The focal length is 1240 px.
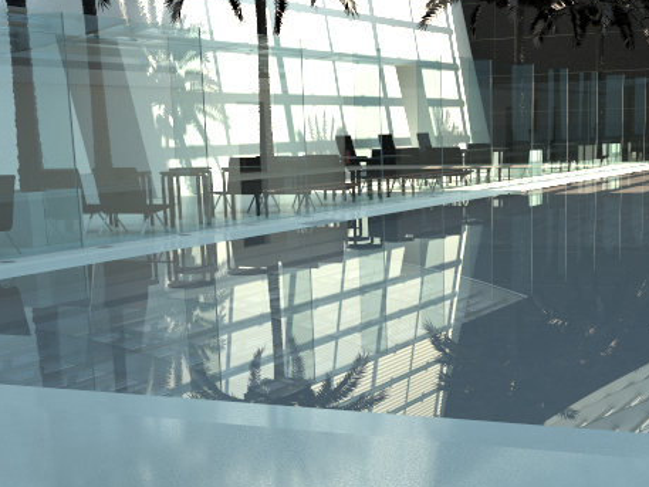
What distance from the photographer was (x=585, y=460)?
15.4 feet

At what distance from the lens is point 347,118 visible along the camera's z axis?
69.9 ft

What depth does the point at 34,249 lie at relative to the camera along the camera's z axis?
47.0 ft

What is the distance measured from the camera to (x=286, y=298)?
1018 centimetres

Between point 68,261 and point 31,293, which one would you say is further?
point 68,261

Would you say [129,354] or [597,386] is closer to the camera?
[597,386]

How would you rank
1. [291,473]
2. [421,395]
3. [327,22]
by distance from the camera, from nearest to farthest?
[291,473]
[421,395]
[327,22]

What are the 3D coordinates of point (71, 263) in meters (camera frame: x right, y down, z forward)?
(-2.71, 0.24, 13.62)

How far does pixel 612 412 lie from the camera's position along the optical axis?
18.7 ft

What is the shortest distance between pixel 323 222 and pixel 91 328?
32.7 feet

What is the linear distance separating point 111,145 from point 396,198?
848 centimetres

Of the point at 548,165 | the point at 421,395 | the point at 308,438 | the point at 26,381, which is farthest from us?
the point at 548,165

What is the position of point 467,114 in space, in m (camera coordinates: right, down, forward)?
(2.97, -2.60, 26.22)

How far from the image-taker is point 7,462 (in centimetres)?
502

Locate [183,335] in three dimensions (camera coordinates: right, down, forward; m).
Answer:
(-0.95, 0.63, 8.44)

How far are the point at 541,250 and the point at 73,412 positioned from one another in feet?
27.6

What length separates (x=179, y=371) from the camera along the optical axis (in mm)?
7137

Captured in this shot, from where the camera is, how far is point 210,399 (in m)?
6.32

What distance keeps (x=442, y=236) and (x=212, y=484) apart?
1135cm

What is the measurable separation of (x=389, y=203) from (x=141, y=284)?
36.8 ft

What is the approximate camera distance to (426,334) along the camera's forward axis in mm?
8154

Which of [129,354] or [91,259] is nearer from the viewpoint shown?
[129,354]

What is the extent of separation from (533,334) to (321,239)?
26.2ft
